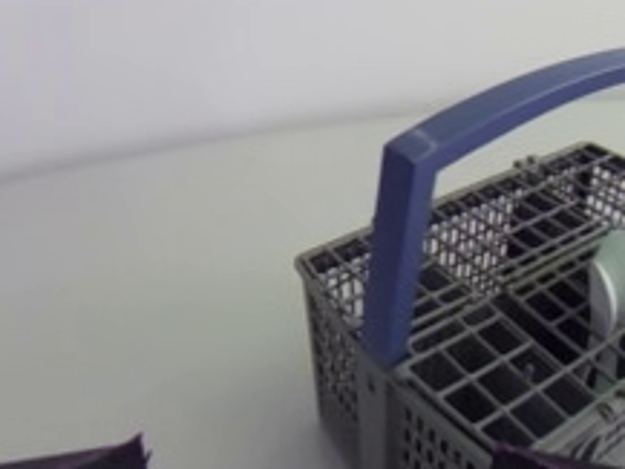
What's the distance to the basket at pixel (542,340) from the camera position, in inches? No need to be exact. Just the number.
10
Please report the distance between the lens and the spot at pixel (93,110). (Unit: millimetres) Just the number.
641
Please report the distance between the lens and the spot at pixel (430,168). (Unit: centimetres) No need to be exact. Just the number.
20
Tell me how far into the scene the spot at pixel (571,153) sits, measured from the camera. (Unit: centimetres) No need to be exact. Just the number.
38
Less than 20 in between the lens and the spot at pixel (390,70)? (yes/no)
No
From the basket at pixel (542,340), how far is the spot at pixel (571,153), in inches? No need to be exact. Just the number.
6
